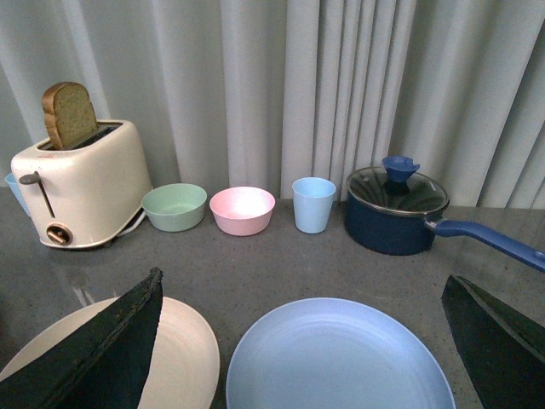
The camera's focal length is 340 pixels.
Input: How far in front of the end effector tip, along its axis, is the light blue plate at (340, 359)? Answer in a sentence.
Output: Along the tool axis, the light blue plate at (340, 359) sits beyond the tool tip by 17.3 cm.
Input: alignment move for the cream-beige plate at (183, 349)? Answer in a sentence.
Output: Lining the jaws up with the cream-beige plate at (183, 349) requires a translation of 11.2 cm left and 26.6 cm down.
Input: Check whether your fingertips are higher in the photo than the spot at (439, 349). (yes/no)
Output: Yes.
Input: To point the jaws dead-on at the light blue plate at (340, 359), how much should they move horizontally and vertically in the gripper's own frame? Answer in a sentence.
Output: The sideways and vertical offset from the gripper's axis to the light blue plate at (340, 359) is 6.8 cm right and 27.3 cm down.
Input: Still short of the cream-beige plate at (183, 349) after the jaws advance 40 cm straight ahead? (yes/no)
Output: no
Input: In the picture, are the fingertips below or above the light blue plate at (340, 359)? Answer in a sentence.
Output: In the picture, the fingertips are above the light blue plate at (340, 359).
